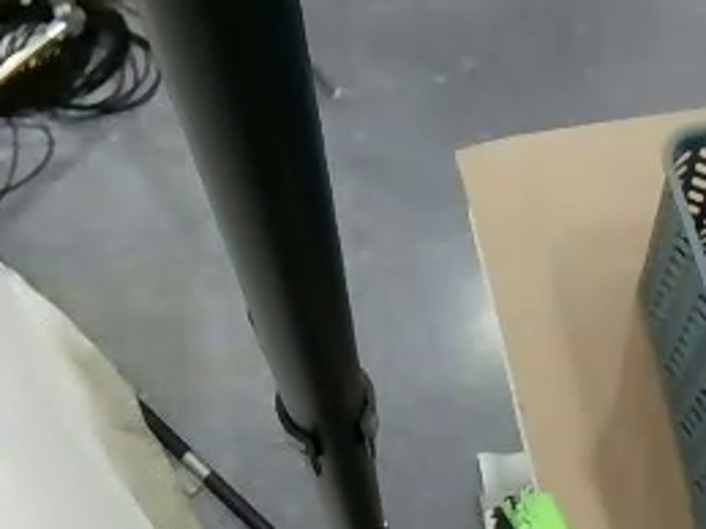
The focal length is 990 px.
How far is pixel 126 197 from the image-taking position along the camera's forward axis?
1705 mm

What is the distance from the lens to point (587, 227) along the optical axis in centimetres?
61.5

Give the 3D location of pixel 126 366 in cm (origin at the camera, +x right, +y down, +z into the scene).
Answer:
(-36.1, 16.5, 155.5)

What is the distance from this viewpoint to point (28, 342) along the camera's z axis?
1.38 meters

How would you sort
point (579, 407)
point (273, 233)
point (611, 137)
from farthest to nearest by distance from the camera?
point (611, 137)
point (579, 407)
point (273, 233)

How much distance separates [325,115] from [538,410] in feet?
4.13

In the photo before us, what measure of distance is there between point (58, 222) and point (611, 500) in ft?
4.44

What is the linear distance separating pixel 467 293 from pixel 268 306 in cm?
136.2

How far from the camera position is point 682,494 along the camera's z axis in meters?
0.53

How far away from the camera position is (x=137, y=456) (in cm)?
143.6

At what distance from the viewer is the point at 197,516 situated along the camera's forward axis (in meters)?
1.43

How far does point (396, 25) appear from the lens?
6.049 ft

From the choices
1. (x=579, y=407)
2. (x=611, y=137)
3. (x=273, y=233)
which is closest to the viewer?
(x=273, y=233)

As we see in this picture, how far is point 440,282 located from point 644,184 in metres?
0.96

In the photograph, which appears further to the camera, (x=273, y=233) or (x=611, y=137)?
(x=611, y=137)

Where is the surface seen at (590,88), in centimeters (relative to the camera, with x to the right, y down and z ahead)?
(43.4, -31.6, 174.7)

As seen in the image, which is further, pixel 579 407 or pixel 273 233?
pixel 579 407

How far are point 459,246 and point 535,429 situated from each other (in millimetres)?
1073

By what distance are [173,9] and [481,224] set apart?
492 mm

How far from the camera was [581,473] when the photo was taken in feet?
1.77

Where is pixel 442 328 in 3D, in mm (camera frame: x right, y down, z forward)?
(143, 100, 1551)

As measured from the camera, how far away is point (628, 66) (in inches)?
69.55
